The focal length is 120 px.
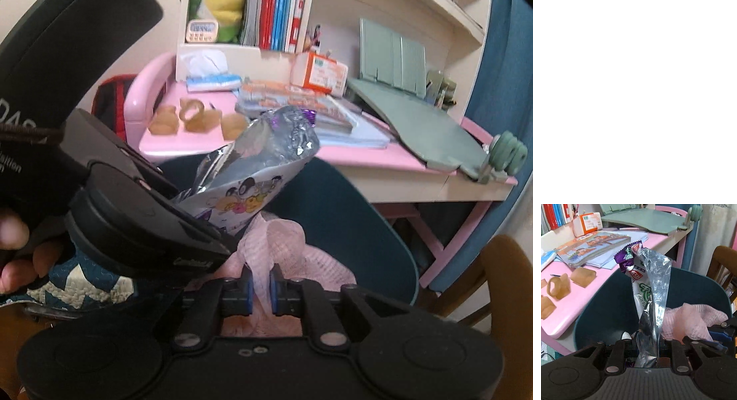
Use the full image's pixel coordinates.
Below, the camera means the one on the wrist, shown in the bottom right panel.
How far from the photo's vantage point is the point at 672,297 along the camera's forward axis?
0.941 feet

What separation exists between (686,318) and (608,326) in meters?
0.16

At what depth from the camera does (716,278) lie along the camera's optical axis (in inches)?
14.65

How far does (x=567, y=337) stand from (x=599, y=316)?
74 mm

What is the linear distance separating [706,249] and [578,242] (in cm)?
99.6

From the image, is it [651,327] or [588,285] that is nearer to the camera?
[651,327]

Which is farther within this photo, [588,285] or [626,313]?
[626,313]

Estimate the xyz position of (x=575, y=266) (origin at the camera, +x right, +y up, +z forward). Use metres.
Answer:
(-0.140, 0.078, 0.228)

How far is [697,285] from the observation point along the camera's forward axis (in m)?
0.23

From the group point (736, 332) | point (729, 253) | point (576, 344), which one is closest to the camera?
point (736, 332)

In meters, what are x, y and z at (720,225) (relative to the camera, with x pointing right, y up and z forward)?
(0.651, 0.638, 0.651)

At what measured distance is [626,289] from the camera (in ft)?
0.86

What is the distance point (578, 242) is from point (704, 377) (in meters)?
0.44

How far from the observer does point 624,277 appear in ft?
0.80

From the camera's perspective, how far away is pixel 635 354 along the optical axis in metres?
0.09

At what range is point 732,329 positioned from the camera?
9.1 cm

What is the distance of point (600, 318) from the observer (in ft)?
0.66

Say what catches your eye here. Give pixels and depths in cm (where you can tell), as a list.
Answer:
- pink desk (574, 298): 18.4 cm
- tissue pack (542, 262)
- net (689, 320)
- green book stand (646, 220): 44.7 cm
- dark teal bin (598, 314): 19.4 cm
